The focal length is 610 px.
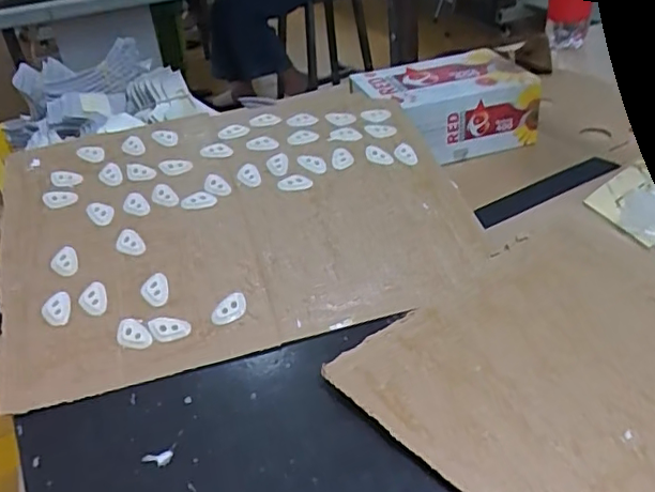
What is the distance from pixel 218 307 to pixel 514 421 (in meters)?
0.18

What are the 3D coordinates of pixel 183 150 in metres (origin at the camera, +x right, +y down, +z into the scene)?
(-0.115, -0.076, 0.490)

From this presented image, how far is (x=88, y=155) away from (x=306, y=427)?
0.29 m

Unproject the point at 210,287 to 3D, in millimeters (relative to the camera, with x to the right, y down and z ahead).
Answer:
(-76, 27, 397)

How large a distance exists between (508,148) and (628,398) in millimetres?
318

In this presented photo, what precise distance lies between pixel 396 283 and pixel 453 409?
0.341ft

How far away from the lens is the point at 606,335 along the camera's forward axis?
352 mm

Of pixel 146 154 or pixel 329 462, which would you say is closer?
pixel 329 462

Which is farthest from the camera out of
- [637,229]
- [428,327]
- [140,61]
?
[140,61]

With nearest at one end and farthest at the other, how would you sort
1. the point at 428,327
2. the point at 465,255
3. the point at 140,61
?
the point at 428,327 < the point at 465,255 < the point at 140,61

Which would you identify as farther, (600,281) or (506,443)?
(600,281)

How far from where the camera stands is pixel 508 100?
559 millimetres

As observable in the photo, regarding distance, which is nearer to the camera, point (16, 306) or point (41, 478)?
point (41, 478)

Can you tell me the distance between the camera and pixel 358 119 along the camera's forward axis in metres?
0.51

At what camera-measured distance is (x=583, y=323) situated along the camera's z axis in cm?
36.1

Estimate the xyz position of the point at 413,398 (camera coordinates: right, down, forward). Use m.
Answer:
(0.045, 0.080, 0.321)

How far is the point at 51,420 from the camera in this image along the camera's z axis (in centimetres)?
34.1

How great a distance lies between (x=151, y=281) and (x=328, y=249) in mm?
117

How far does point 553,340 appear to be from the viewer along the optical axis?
1.144ft

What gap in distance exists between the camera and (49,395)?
0.35m

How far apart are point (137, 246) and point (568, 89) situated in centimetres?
51.0

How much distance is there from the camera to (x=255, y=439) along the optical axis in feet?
1.04

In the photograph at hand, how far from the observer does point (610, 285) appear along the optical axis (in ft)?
1.27
